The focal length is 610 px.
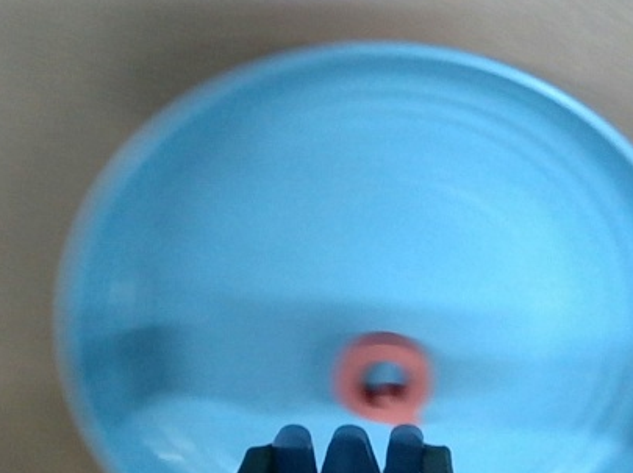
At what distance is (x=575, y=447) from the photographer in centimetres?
20.2

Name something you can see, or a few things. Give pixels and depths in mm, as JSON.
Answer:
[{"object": "blue plate", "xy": [430, 224], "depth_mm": 188}]

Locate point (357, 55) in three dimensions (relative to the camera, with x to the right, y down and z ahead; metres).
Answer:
(0.011, -0.048, 0.160)

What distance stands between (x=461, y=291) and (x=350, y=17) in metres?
0.091

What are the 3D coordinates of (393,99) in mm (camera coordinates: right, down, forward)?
(22, -39, 172)

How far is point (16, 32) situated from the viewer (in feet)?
0.632

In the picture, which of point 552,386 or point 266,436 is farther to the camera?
point 266,436

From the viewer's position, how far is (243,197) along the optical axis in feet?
0.626

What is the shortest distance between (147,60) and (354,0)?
6.4cm

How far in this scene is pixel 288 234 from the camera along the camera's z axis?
7.69 inches

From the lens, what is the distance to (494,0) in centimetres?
17.0

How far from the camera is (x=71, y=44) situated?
0.628 ft

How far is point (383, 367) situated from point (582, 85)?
0.110m

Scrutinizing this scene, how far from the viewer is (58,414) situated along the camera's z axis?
0.238 meters

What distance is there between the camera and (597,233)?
17.7 cm

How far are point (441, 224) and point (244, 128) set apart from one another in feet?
0.217

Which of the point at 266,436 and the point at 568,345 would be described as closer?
the point at 568,345
